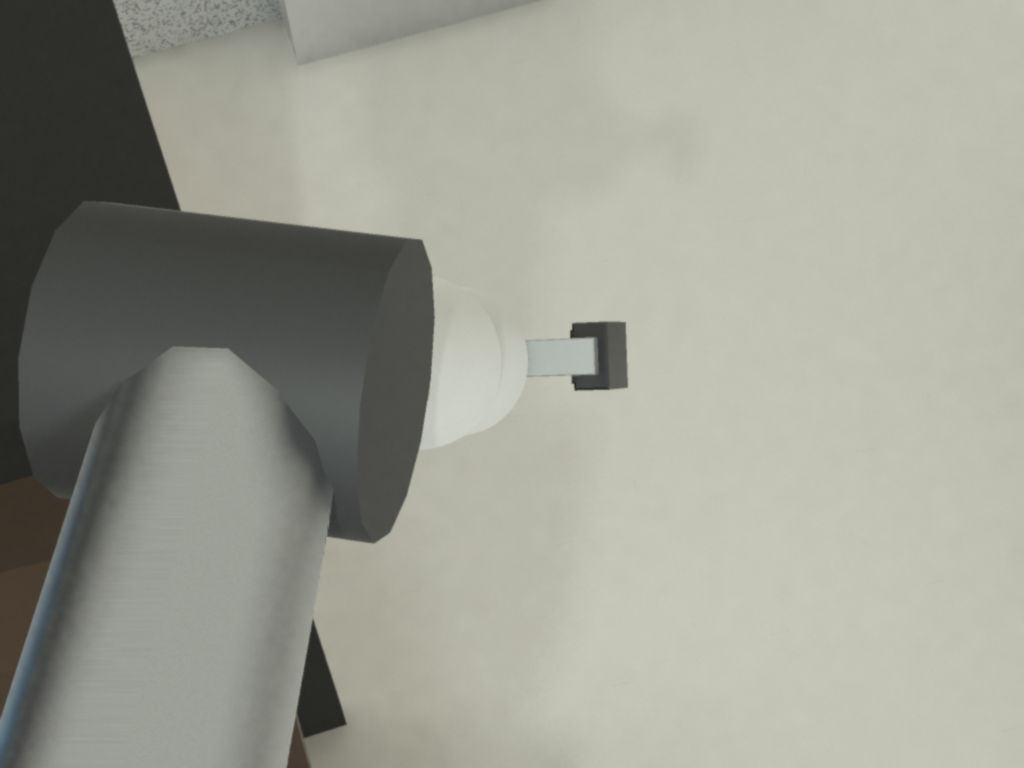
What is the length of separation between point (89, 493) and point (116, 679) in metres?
0.07

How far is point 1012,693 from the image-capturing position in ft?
5.65

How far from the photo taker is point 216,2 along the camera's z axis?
223.6cm

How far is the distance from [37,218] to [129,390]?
0.61 metres

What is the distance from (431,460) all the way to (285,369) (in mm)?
1418

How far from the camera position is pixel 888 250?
2031 mm

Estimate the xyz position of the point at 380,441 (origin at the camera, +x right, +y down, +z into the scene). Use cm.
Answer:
(-3.8, 1.7, 51.8)

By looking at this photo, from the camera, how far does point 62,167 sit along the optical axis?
1046mm

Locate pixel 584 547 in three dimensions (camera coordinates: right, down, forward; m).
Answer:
(0.074, 0.167, 1.838)

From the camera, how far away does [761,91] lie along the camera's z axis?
2.18m

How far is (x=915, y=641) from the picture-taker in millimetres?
1759

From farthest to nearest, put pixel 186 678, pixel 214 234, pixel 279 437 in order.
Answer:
pixel 214 234, pixel 279 437, pixel 186 678

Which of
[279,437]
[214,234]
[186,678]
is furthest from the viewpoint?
[214,234]

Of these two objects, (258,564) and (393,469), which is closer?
(258,564)

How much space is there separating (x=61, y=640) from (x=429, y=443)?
235 mm

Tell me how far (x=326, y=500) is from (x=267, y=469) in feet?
0.09

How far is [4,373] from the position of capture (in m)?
1.18

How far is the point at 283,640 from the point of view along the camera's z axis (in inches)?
17.61

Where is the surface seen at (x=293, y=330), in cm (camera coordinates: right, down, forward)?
(-6.0, -1.5, 49.4)

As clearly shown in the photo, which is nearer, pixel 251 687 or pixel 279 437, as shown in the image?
pixel 251 687

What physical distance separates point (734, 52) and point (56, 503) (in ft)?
4.87

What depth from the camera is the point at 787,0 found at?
7.421ft
